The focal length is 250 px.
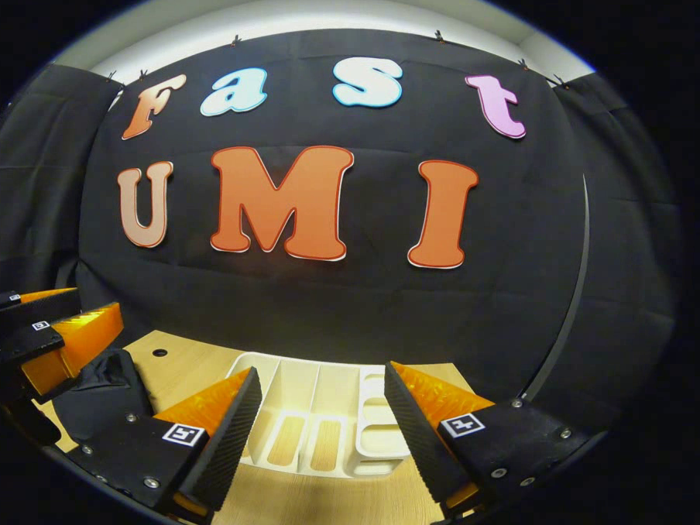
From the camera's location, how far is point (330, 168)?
529mm

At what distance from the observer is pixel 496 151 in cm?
50.7

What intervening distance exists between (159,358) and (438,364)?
88.9cm

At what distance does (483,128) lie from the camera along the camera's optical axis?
19.33 inches

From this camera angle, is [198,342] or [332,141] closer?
[332,141]

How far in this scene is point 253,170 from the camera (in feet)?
1.75

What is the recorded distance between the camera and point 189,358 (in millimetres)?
605

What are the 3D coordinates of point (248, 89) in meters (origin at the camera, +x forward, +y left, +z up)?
(0.480, 0.249, 0.544)

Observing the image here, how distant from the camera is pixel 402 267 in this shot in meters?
0.60

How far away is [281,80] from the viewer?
474 mm

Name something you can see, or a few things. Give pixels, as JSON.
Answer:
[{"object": "pale woodgrain table", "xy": [310, 506]}]

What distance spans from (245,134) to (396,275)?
1.835ft

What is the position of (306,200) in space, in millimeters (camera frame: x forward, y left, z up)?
(552, 98, 162)

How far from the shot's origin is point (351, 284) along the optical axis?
0.62 metres

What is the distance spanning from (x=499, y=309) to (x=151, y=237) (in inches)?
42.48

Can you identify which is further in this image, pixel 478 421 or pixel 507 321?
pixel 507 321

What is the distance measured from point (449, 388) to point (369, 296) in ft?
1.69

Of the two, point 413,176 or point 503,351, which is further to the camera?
point 503,351
